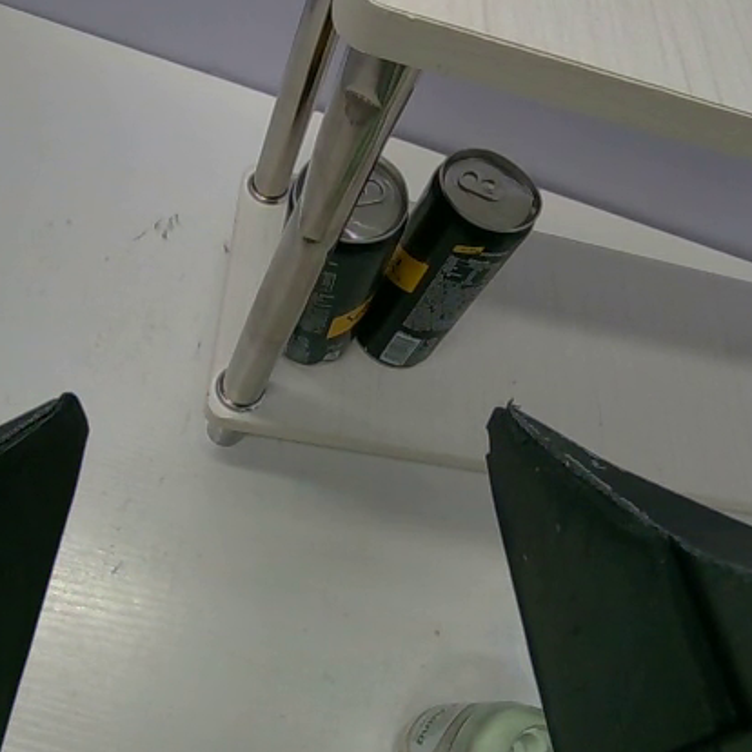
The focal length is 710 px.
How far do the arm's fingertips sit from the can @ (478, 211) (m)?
It measures 0.230 m.
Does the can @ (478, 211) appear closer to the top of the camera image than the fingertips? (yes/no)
Yes.
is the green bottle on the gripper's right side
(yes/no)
Yes.
